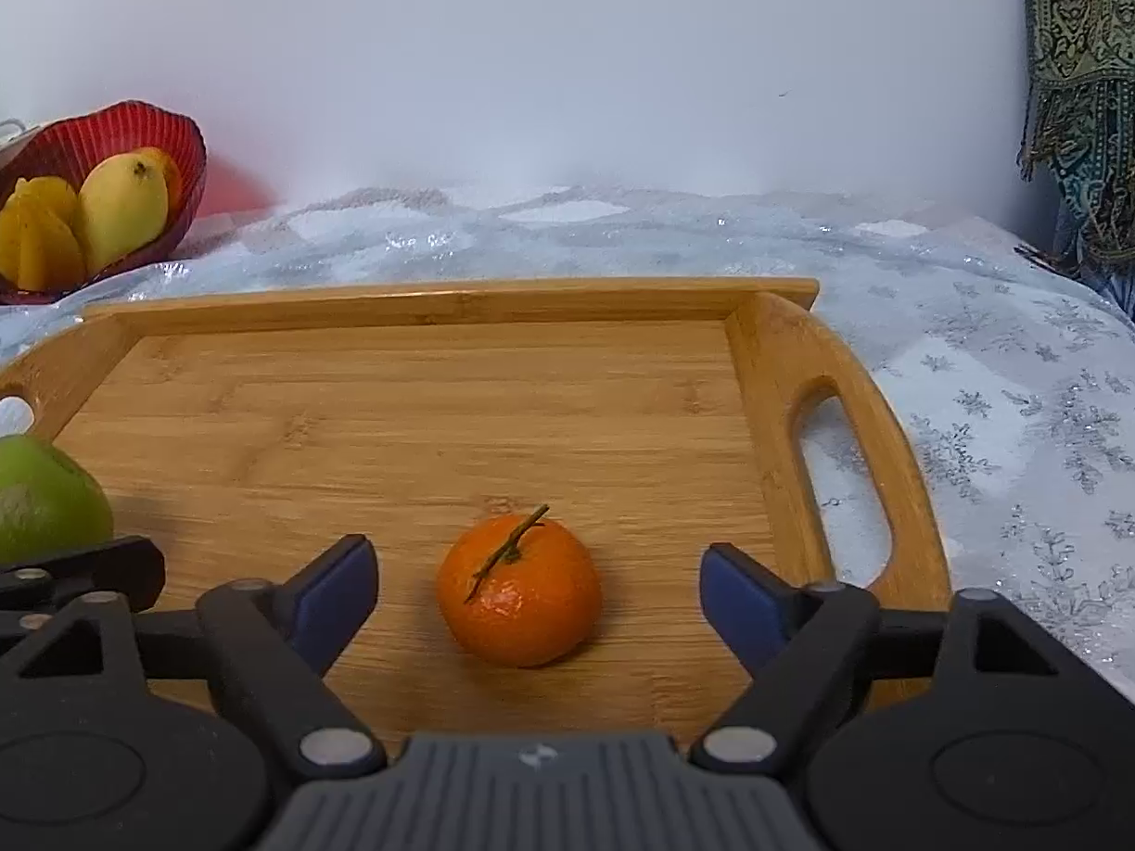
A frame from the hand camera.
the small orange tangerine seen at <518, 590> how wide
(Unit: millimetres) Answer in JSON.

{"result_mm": 39}

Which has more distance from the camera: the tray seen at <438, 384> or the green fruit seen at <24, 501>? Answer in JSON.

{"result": "tray"}

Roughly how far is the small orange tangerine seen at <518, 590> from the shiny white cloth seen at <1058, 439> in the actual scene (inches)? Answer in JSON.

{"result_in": 9.2}

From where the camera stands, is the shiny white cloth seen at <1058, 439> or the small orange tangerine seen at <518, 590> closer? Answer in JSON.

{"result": "small orange tangerine"}

